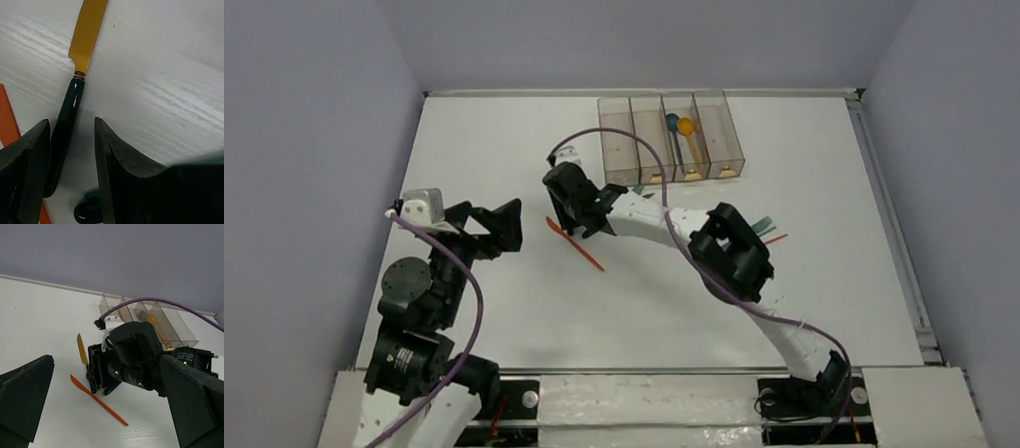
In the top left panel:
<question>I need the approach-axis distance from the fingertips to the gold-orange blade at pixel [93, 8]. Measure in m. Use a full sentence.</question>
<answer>Projected onto the approach axis, the distance from the fingertips to the gold-orange blade at pixel [93, 8] comes to 0.054 m.</answer>
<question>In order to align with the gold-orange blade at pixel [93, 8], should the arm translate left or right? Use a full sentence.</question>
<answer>Relative to my fingers, the gold-orange blade at pixel [93, 8] is on my right.</answer>
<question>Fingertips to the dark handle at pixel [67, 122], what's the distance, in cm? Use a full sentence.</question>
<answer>Measured from the fingertips, the dark handle at pixel [67, 122] is 0.4 cm away.</answer>
